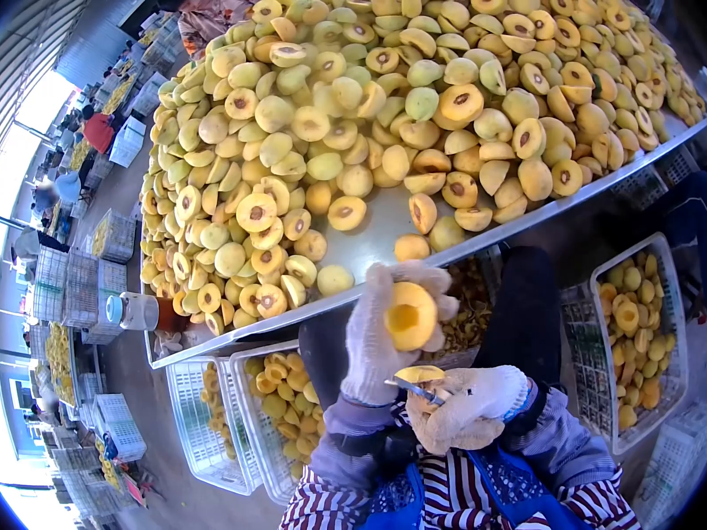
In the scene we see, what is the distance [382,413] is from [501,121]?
451mm

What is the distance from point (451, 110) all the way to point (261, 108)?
12.85 inches

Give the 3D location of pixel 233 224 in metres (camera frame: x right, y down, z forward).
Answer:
(-0.251, -0.083, 0.524)

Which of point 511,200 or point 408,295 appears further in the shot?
point 511,200

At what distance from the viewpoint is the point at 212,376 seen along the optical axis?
956 mm

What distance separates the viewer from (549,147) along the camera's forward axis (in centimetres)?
34.2

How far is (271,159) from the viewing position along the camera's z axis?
437mm

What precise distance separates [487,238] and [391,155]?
0.22m

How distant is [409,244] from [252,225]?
0.915 feet

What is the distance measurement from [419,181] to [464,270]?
1.356 ft

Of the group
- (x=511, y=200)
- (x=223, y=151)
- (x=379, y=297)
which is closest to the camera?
(x=379, y=297)

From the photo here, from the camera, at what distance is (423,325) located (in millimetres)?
246

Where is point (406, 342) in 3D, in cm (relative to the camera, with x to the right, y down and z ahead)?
(5.2, 7.5, 25.4)

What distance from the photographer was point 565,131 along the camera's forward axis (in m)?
0.31

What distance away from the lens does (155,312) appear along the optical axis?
565 mm

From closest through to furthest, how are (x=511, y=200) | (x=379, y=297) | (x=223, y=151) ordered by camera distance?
(x=379, y=297), (x=511, y=200), (x=223, y=151)

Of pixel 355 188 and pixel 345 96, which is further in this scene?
pixel 355 188

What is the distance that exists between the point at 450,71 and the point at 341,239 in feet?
1.28

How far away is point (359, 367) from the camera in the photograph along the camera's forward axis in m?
0.25

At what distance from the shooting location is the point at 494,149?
1.210ft

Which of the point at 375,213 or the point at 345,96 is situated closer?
the point at 345,96

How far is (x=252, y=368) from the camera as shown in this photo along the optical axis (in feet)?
2.49

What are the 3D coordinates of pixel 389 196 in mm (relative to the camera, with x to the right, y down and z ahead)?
(73, -138, 533)
